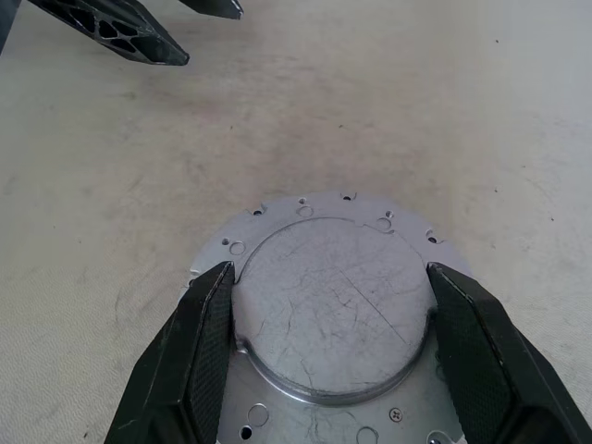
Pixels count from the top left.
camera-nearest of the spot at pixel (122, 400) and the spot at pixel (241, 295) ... spot at pixel (122, 400)
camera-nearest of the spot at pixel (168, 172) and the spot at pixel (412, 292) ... spot at pixel (412, 292)
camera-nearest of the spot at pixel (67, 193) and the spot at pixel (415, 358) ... spot at pixel (415, 358)
